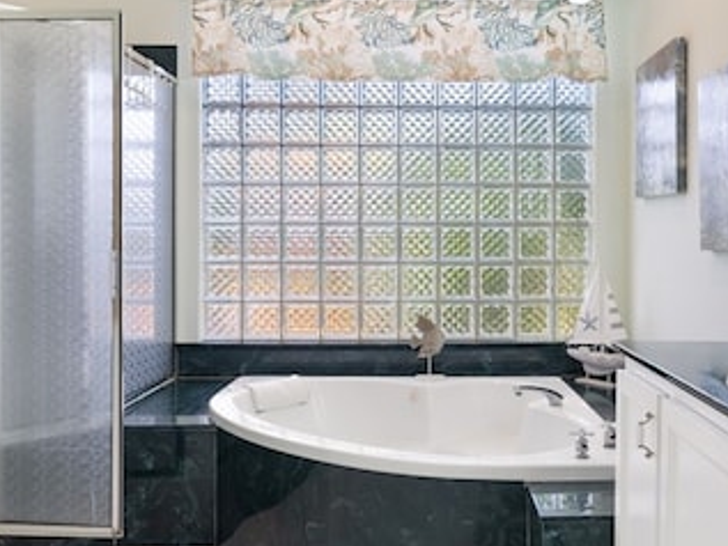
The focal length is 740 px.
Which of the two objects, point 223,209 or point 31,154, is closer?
point 31,154

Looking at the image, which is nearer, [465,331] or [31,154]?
[31,154]

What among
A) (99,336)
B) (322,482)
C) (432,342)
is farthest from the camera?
(432,342)

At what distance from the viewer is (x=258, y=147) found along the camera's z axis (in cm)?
344

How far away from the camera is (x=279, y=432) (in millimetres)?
2461

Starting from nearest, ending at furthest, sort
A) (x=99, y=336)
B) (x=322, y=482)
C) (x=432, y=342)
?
(x=322, y=482) < (x=99, y=336) < (x=432, y=342)

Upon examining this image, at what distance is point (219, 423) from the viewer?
2.71m

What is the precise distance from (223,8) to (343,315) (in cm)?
146

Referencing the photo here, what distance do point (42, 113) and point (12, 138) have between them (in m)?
0.13

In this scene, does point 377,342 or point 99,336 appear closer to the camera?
point 99,336

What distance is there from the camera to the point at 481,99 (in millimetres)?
3353

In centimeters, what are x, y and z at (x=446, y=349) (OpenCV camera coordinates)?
(38, 35, 333)

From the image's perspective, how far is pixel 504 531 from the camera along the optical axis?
79.4 inches

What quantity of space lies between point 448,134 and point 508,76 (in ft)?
1.26

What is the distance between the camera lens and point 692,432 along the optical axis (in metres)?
1.21

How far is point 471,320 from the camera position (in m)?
3.40

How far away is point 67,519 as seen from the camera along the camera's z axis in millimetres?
2662

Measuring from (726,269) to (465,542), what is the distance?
116cm

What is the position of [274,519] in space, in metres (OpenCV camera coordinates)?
(-0.27, 0.78, 2.43)

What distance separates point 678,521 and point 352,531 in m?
1.12

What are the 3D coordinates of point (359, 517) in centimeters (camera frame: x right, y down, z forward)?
(0, 70, 217)

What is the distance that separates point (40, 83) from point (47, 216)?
1.48ft

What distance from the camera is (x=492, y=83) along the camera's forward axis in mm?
3322
